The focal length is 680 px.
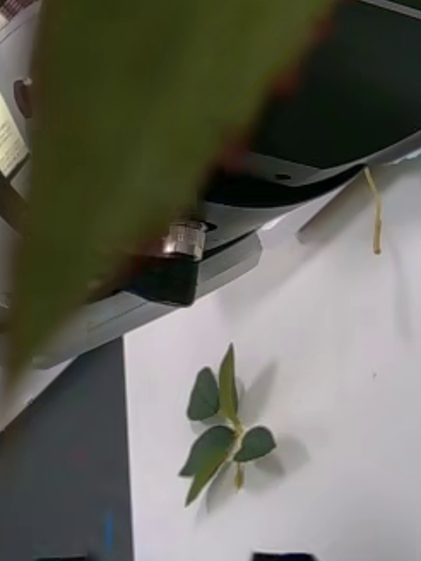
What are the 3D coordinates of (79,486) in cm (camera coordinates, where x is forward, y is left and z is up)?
(225.5, 43.8, -68.6)

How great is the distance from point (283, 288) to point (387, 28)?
496 millimetres

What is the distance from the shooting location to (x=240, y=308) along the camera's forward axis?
2.022 feet

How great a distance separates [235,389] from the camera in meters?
0.53

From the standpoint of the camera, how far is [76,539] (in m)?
2.08

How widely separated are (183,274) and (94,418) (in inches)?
95.11

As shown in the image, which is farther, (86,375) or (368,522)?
(86,375)

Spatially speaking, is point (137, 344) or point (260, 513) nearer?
point (260, 513)

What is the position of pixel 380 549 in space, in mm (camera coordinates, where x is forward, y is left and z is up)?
(361, -87, -139)

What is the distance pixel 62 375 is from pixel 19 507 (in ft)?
2.04

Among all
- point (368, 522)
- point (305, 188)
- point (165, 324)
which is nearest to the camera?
point (305, 188)

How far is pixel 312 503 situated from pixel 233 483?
7.9 centimetres

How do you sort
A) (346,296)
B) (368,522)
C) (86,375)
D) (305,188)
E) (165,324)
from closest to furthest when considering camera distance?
1. (305,188)
2. (368,522)
3. (346,296)
4. (165,324)
5. (86,375)

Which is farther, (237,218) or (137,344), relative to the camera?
(137,344)

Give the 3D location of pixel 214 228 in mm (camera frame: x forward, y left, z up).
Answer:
(169, -1, 13)

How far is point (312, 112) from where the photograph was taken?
0.12 metres

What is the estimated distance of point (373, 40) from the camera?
9.5 cm

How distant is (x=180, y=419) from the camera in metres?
0.58

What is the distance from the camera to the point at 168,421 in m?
0.59

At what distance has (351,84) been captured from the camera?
10.8 cm

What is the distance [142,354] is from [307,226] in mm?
222

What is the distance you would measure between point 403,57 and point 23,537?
2490mm

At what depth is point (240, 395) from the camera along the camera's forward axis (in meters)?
0.53
